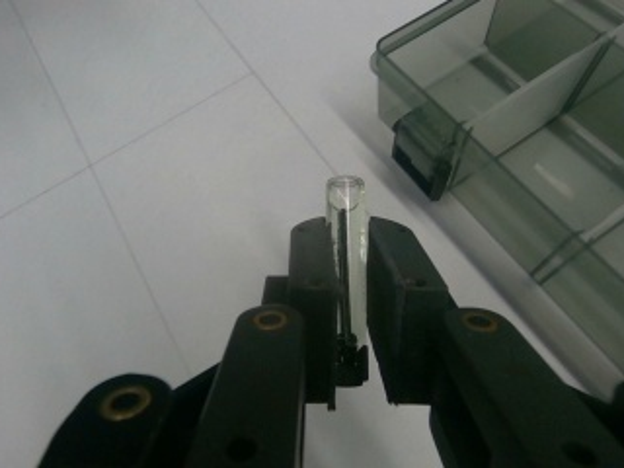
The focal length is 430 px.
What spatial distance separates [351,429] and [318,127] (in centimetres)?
12.7

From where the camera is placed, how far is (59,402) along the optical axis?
160 mm

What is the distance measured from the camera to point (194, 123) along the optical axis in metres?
0.206

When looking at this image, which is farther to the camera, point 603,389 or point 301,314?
point 603,389

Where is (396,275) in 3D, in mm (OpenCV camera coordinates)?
(15, 8, 77)

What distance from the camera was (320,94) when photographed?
0.204 meters

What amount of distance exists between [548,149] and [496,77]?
0.141ft

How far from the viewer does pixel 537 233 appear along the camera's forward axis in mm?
132

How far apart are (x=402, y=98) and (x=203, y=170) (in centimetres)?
9.4

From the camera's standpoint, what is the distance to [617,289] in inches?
4.48

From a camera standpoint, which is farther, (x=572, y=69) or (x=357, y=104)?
(x=357, y=104)

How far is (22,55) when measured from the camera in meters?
0.241

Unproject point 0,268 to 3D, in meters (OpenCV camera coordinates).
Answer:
(-0.138, 0.015, 0.186)

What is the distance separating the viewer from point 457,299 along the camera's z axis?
0.157 meters

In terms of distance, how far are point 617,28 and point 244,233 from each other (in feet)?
0.506

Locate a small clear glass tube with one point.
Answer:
[346,207]

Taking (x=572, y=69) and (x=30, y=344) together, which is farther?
(x=30, y=344)

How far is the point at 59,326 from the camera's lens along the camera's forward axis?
0.172 meters
